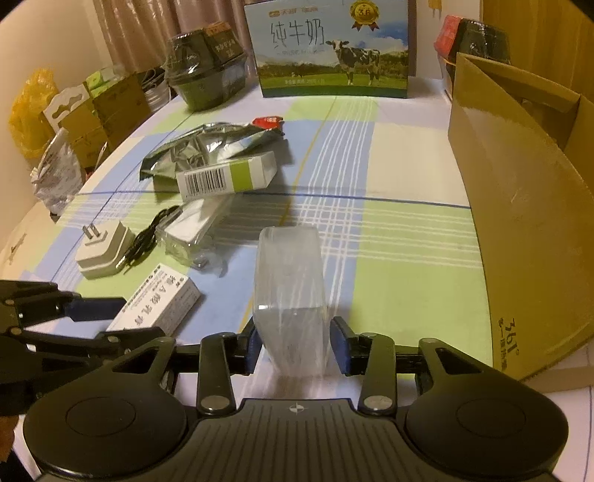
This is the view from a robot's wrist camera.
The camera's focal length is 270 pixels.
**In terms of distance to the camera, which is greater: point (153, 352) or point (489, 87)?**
Point (489, 87)

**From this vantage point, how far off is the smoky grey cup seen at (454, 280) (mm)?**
Not in this picture

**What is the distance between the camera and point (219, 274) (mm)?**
Around 226 millimeters

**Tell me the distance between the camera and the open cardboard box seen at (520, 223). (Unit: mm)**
Around 128 millimeters

